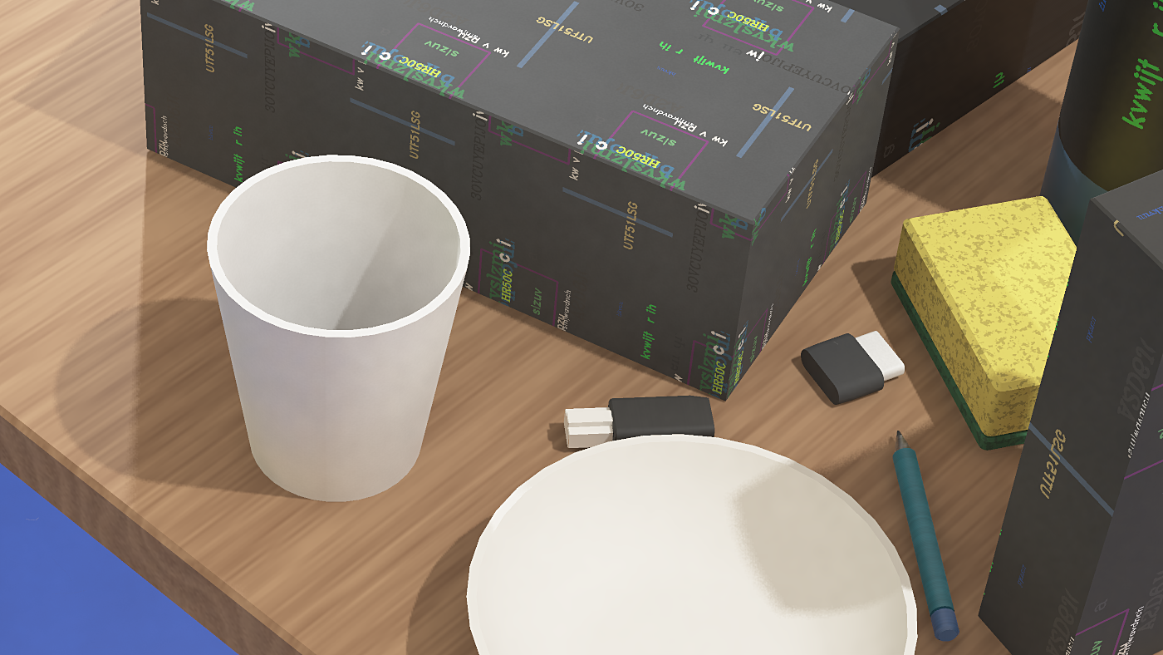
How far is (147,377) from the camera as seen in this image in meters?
0.974

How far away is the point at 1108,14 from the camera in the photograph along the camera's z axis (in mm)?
977

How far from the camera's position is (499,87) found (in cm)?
96.2

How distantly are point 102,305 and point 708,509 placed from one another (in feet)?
0.740

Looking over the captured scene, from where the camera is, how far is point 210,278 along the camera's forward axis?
3.310 feet

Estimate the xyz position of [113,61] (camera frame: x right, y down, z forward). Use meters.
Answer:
(-0.175, -0.100, 1.086)

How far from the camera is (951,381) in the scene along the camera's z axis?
99.2 centimetres

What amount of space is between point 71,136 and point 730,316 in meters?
0.263

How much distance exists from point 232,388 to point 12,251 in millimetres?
101

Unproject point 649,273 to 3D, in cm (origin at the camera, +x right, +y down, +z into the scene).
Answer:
(2.3, -1.8, 96.3)

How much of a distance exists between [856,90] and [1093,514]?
7.73 inches

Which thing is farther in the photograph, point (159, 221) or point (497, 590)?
point (159, 221)

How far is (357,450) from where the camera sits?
3.018 feet

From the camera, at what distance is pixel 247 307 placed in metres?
0.876

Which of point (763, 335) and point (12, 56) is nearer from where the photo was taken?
point (763, 335)

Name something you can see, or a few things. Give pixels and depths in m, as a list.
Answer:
- sponge (987, 306): 0.981 m

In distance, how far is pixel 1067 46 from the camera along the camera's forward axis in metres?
1.131
